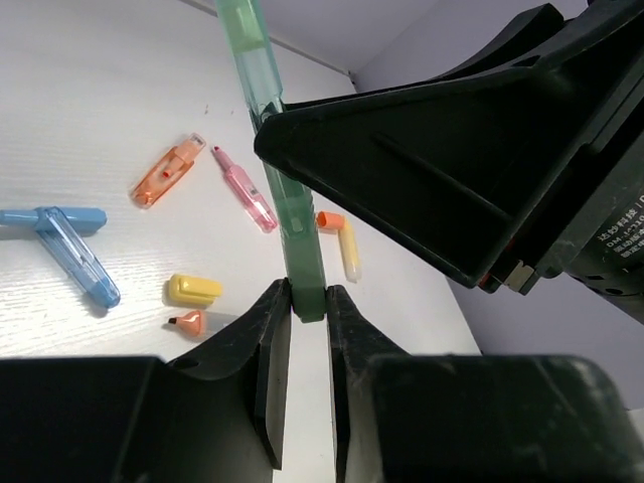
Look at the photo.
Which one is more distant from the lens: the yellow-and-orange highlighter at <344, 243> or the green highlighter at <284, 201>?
My answer is the yellow-and-orange highlighter.

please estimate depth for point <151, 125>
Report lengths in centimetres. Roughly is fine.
Roughly 41 centimetres.

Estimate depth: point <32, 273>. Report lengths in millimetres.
Around 273 millimetres.

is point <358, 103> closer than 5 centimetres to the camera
no

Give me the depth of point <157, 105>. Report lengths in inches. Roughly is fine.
Somewhere near 17 inches.

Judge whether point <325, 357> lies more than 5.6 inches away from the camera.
no

